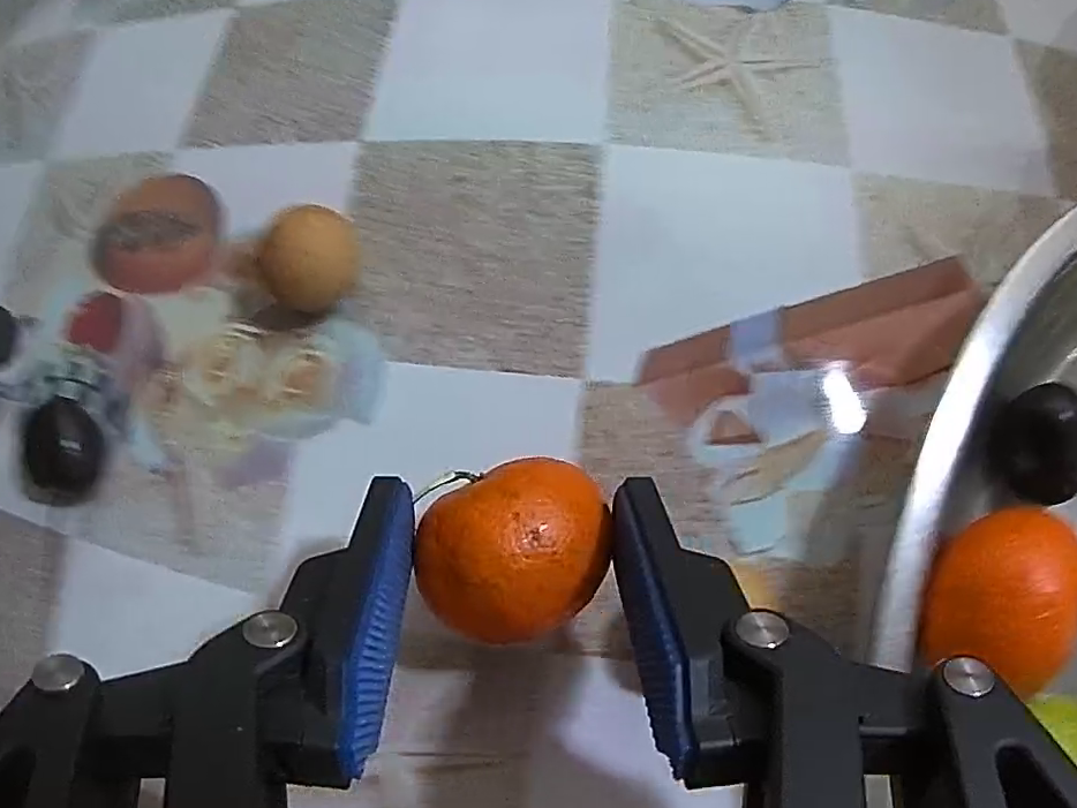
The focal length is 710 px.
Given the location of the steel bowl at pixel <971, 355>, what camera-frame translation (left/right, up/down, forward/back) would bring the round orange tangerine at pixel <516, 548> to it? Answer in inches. 3.5 inches right; 1.2 inches up; 0.1 inches forward
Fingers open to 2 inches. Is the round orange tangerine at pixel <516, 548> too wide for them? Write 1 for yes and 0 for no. 0
